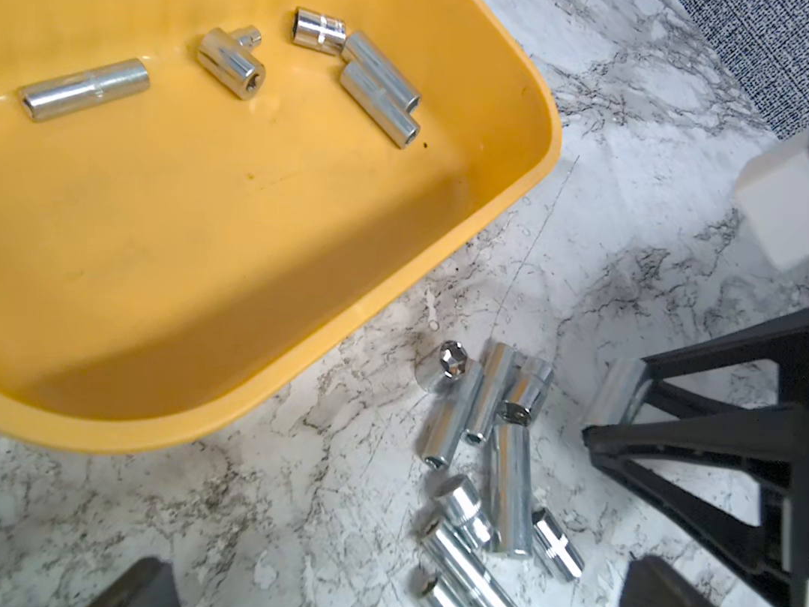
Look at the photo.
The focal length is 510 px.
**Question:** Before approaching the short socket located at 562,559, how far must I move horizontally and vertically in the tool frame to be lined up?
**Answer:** 2.7 inches to the right, then 3.6 inches down.

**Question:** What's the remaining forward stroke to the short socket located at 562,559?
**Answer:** 2.9 inches.

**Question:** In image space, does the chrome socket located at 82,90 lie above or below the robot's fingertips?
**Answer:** Above.

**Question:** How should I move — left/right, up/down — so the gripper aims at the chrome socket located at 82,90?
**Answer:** 4.5 inches to the left, then 2.6 inches up.

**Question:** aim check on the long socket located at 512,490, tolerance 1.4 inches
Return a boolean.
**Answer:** False

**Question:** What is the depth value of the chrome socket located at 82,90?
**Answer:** 7.3 inches.

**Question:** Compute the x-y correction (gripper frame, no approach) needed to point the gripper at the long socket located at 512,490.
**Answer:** 1.9 inches to the right, then 2.5 inches down.

